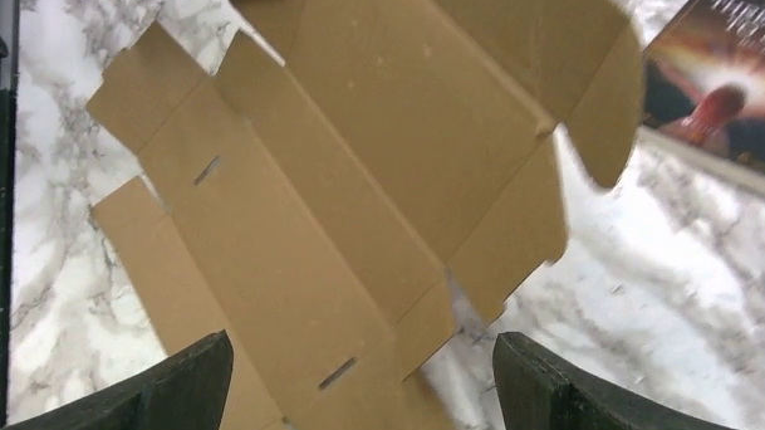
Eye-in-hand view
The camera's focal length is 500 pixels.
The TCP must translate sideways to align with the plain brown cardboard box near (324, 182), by 0.027 metres left.
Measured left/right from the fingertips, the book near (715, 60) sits 0.271 metres right.
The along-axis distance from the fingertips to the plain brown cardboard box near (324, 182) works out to 0.158 metres.
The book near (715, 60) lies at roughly 0.383 metres from the camera.
